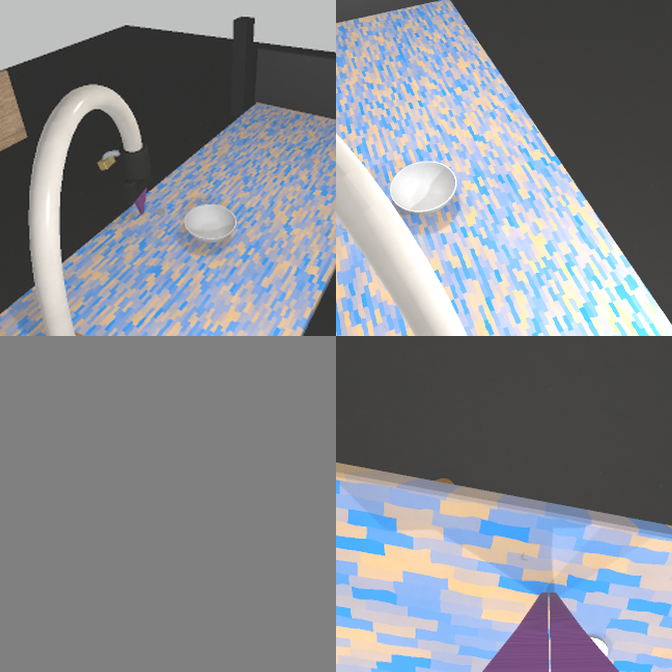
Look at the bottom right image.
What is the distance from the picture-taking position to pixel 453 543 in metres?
0.156

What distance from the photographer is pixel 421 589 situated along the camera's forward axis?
6.53 inches

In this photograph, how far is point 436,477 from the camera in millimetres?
1150

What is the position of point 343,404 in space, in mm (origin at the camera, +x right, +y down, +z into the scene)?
(-589, -357, 1151)

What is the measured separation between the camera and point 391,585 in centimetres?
16.8

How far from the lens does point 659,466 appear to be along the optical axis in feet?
3.236

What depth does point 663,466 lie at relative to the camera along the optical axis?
0.983 metres

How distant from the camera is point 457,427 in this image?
3.590 ft

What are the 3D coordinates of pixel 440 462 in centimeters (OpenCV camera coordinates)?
(-24.3, -15.7, 113.3)

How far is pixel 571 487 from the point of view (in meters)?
1.063

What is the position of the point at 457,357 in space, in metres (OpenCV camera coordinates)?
(-0.151, -0.509, 1.045)

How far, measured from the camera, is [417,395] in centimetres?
109.7
